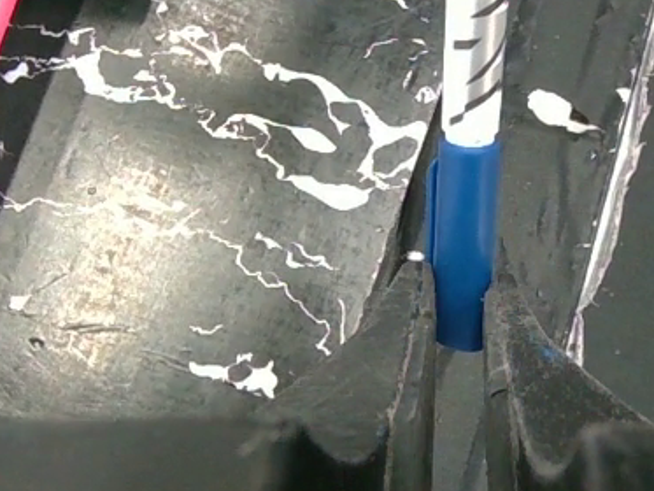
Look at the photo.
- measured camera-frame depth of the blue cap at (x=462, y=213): 13 centimeters
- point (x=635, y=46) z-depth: 27 centimeters
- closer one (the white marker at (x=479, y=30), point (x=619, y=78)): the white marker at (x=479, y=30)
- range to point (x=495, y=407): 9 centimeters
